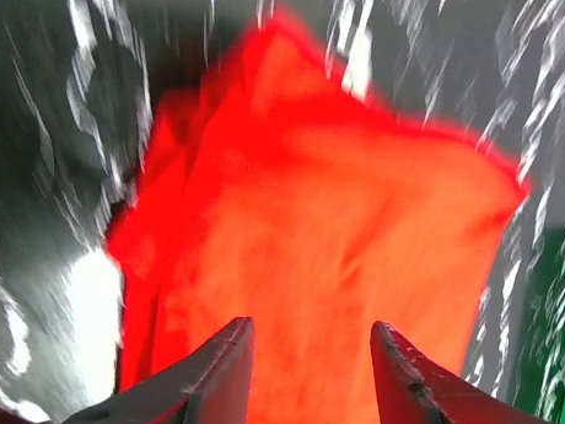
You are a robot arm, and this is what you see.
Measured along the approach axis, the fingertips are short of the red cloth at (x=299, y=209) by 8.3 centimetres.
